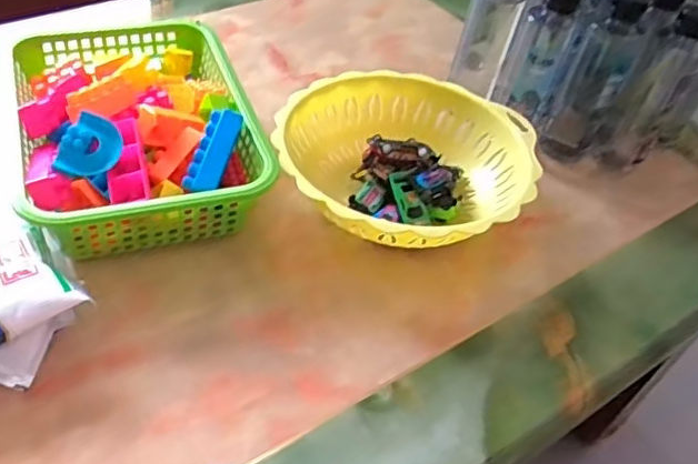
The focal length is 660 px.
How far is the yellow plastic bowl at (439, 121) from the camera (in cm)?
64.6
